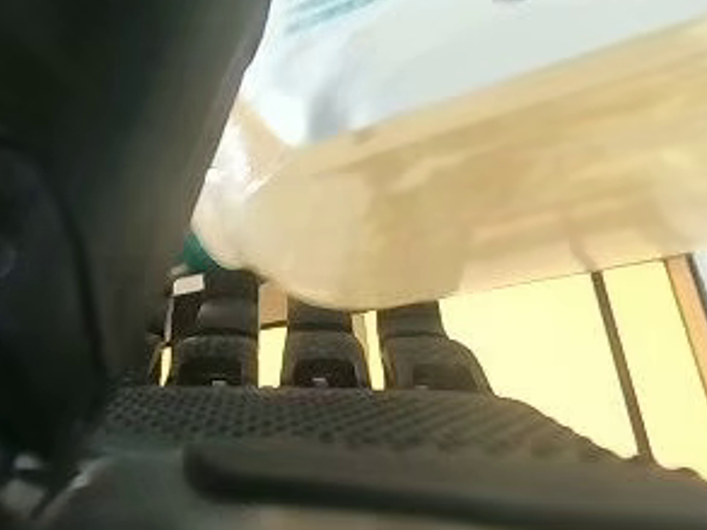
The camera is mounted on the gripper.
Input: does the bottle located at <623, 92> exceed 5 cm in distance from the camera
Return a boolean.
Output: True
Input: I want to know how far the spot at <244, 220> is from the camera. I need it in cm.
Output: 12.1
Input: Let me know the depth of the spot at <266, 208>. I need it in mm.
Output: 121
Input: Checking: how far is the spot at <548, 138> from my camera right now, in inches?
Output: 4.4
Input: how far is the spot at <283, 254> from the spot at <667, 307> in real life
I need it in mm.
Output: 565
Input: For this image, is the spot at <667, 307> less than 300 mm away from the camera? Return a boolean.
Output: False
